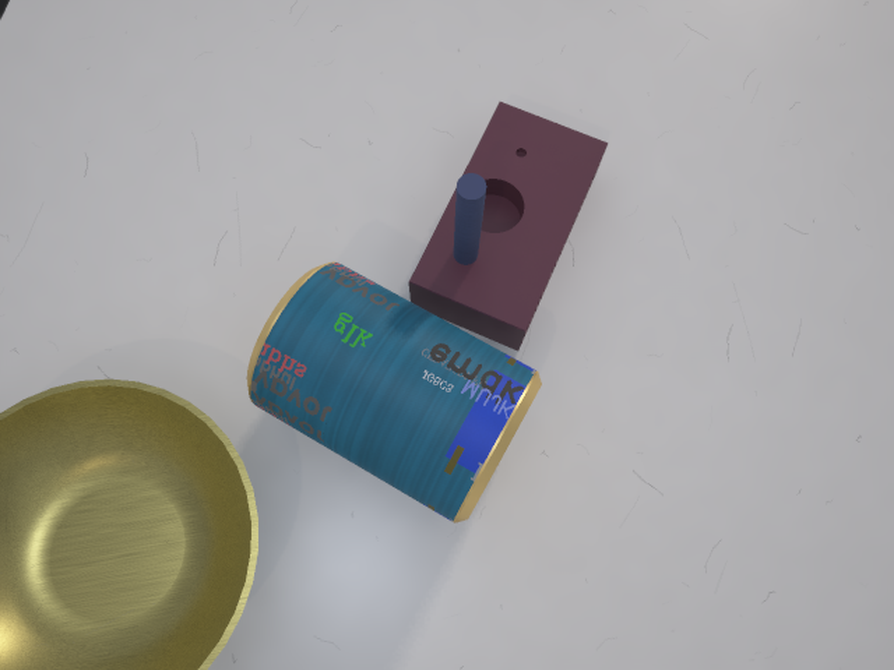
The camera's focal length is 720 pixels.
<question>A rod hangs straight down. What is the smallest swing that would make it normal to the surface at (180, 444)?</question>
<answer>45 degrees.</answer>
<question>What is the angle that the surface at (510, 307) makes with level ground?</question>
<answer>0 degrees.</answer>
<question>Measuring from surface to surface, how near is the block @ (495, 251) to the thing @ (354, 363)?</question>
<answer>1.2 cm.</answer>
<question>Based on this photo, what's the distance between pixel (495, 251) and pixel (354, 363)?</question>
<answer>9.9 cm.</answer>
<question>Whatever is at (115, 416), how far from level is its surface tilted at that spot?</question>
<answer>50 degrees.</answer>
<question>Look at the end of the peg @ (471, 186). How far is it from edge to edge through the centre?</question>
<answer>1.2 cm.</answer>
